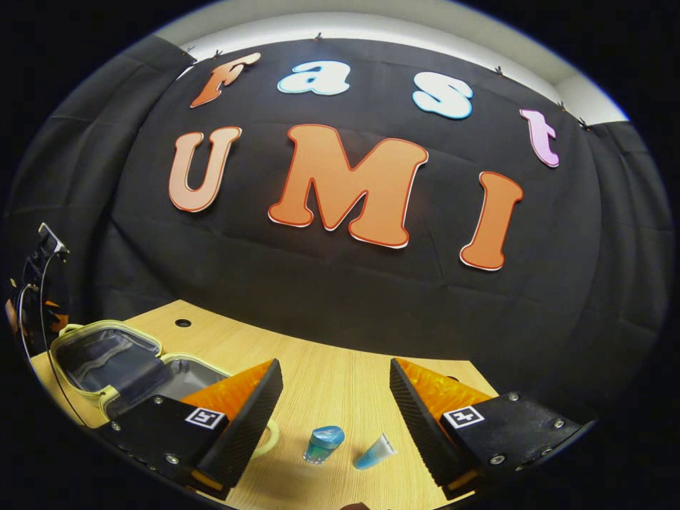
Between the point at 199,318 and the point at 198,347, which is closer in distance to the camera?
the point at 198,347

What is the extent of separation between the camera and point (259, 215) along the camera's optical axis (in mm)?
578

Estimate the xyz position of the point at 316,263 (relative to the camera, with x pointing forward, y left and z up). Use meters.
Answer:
(0.587, 0.061, -0.024)

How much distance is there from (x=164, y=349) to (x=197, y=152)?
678 mm

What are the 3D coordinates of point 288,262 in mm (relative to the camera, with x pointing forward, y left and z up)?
(595, 136, -22)

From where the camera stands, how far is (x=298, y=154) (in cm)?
54.0

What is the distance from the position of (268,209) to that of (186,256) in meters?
0.350

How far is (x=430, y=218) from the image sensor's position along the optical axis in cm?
53.5

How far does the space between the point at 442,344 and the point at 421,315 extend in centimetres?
14.9

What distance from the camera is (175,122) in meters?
0.565

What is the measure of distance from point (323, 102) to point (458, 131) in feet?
1.301

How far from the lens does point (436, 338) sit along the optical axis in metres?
0.601

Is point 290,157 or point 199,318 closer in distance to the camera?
point 290,157

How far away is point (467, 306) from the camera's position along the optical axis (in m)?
0.566

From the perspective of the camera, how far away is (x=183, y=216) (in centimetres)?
60.0

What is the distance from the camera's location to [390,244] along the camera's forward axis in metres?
0.552

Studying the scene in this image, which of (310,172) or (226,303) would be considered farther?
(226,303)
